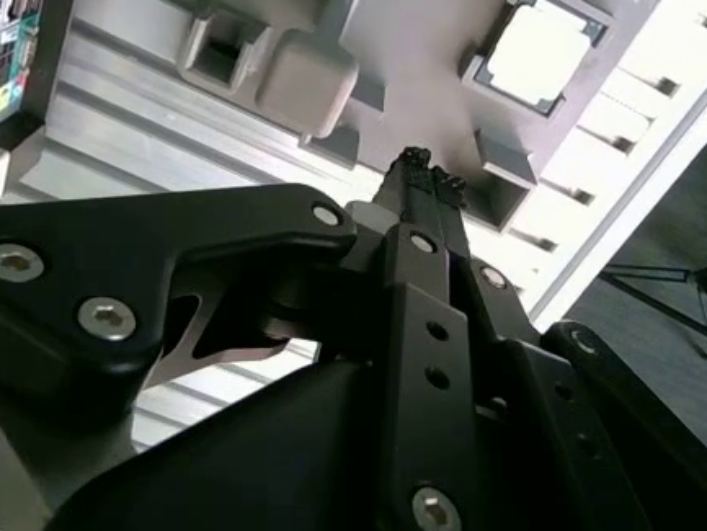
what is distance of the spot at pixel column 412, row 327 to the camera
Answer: Around 9.1 cm.
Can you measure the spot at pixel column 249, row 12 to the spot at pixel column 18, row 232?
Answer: Around 29.5 cm.
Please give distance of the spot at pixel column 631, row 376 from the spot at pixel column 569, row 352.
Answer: Around 1.1 cm.
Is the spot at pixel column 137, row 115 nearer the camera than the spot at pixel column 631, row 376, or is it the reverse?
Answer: The spot at pixel column 631, row 376.
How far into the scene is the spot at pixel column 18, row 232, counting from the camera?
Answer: Around 7.9 cm.
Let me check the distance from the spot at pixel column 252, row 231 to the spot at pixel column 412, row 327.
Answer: Around 2.9 cm.
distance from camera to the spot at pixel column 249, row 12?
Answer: Around 34.3 cm.
